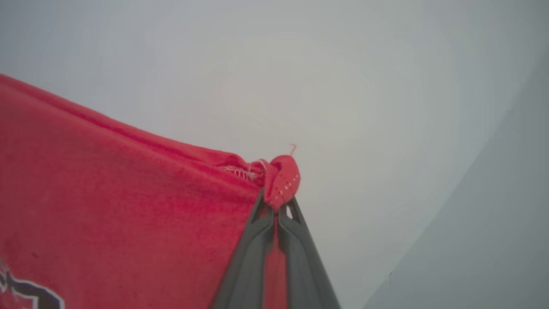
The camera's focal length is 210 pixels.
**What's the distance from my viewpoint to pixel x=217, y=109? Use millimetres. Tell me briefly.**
Estimated at 416 millimeters.

